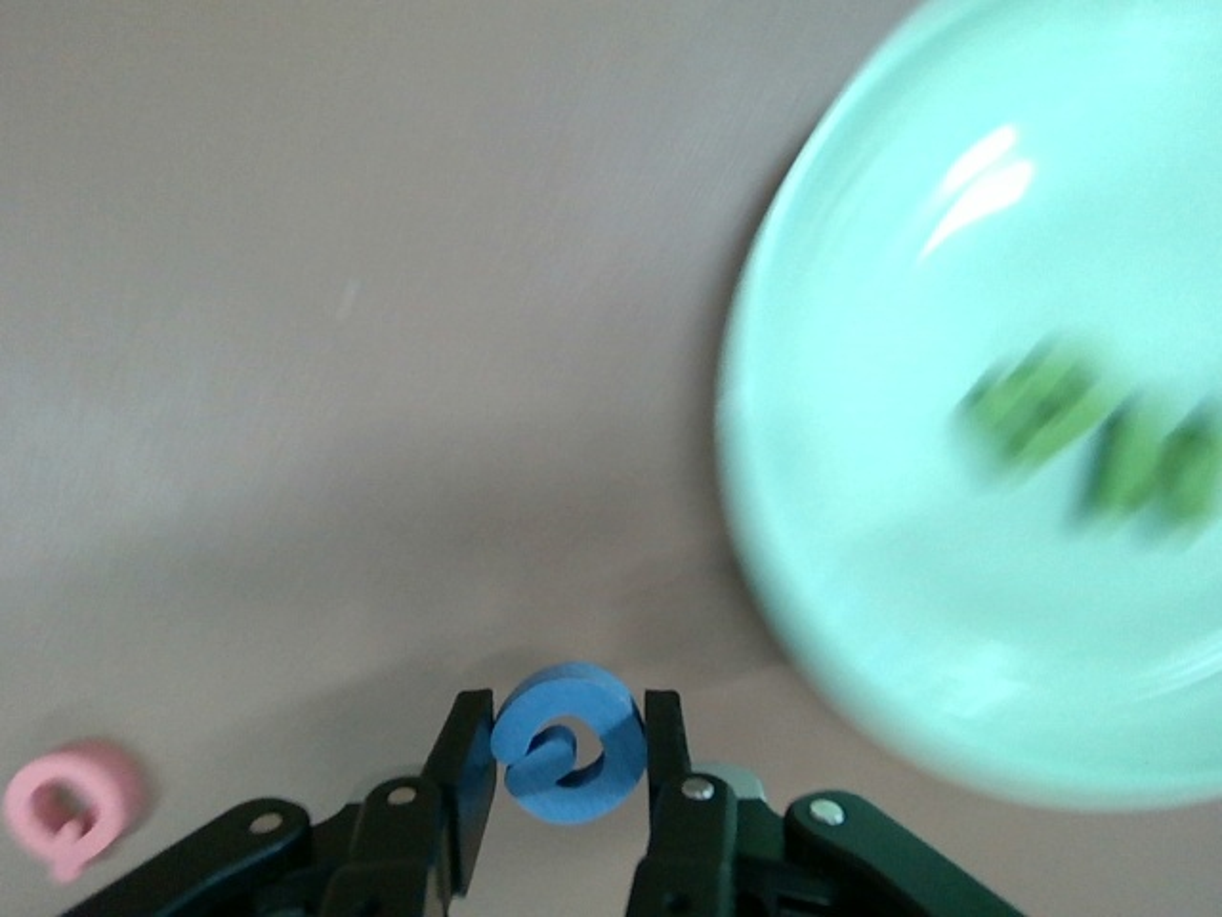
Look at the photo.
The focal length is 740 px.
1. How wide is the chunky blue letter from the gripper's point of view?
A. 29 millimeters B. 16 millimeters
A
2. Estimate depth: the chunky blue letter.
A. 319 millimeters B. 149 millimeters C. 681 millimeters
B
